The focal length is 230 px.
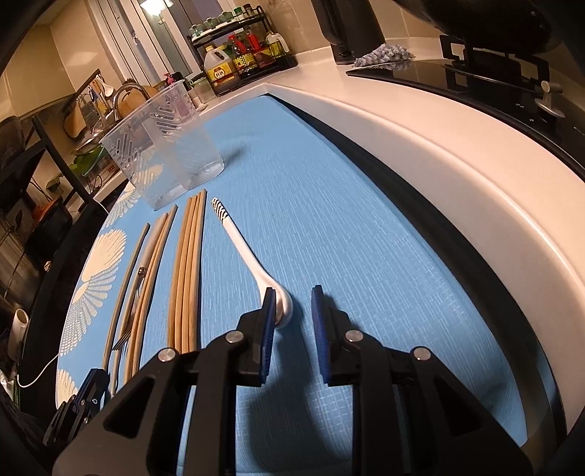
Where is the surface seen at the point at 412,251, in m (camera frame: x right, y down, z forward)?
(0.074, 0.007, 0.123)

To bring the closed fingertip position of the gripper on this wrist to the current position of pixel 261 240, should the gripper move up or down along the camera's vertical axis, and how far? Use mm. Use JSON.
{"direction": "up", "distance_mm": 36}

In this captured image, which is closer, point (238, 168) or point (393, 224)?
point (393, 224)

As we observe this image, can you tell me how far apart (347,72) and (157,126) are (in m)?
0.313

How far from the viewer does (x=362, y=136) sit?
6.80 inches

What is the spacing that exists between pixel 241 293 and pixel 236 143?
30.9 centimetres

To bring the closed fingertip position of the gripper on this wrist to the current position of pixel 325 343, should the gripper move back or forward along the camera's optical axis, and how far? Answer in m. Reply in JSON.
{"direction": "back", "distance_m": 0.055}

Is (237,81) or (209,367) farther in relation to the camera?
(237,81)

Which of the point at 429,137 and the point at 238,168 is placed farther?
the point at 238,168

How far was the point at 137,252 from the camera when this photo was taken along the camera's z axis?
250 mm

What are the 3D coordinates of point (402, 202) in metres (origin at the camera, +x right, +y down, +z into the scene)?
(0.079, -0.027, 0.145)

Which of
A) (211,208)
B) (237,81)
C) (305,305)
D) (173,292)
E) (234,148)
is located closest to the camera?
(305,305)

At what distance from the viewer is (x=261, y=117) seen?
1.394ft

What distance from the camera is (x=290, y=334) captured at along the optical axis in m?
0.118

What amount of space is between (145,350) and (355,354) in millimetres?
167

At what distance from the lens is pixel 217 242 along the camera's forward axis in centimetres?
19.6

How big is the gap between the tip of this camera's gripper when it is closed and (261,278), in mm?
30

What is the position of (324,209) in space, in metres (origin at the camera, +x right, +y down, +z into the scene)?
(0.025, -0.024, 0.174)

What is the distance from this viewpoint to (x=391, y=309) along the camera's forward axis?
107mm

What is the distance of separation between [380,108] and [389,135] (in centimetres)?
4.5

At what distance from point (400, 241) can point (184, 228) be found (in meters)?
0.211

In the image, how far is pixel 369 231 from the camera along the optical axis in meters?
0.145

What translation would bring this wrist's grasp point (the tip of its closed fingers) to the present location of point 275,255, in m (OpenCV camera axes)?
(-0.013, -0.025, 0.032)

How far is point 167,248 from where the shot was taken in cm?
22.2

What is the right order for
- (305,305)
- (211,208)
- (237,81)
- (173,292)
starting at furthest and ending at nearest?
1. (237,81)
2. (211,208)
3. (173,292)
4. (305,305)

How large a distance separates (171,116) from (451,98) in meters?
0.329

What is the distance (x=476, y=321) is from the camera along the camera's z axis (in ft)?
0.267
